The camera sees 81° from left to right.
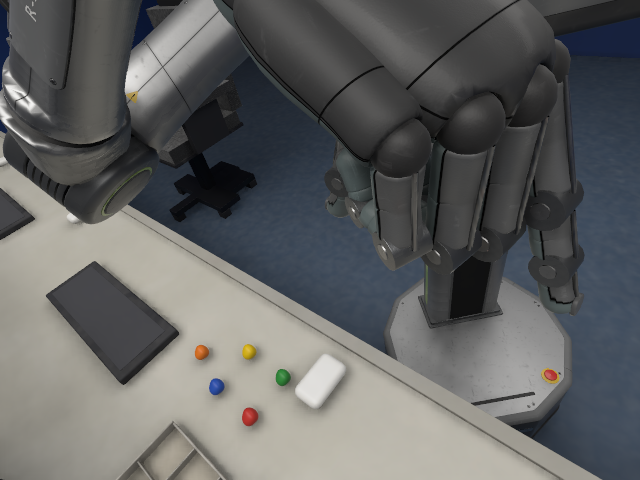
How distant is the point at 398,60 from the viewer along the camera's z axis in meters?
0.105

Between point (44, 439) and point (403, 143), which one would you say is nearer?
point (403, 143)

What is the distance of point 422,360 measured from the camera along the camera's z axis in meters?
1.220

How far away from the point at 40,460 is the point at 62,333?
314 mm

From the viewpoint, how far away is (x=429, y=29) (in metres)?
0.104

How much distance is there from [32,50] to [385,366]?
0.668 m

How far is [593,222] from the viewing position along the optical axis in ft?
6.030

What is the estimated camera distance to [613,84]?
273.9 cm

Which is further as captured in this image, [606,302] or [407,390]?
[606,302]

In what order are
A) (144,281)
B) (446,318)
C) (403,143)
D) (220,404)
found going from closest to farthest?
1. (403,143)
2. (220,404)
3. (144,281)
4. (446,318)

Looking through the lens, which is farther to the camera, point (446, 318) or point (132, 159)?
point (446, 318)

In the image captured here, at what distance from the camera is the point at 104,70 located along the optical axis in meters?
0.234

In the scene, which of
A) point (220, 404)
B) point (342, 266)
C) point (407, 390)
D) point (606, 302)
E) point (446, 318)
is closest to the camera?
point (407, 390)

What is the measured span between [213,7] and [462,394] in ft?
3.780

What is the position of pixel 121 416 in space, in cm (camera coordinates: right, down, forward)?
(-39.5, 35.1, 74.3)

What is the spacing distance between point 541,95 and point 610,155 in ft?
8.742

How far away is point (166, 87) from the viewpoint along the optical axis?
0.369 metres

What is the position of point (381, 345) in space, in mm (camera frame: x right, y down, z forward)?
(259, 444, 1571)

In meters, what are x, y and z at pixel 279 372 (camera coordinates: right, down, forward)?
(-0.078, 0.254, 0.717)

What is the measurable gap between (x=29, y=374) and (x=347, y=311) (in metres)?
1.178

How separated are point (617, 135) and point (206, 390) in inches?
108.02

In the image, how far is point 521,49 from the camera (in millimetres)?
109

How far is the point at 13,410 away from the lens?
79.9 centimetres
